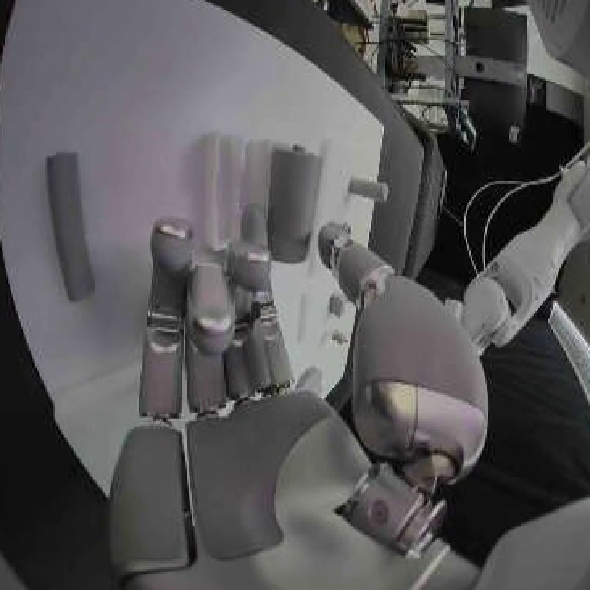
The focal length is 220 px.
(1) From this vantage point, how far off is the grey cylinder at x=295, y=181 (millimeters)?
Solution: 134
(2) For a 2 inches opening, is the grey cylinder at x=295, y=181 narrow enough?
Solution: Yep
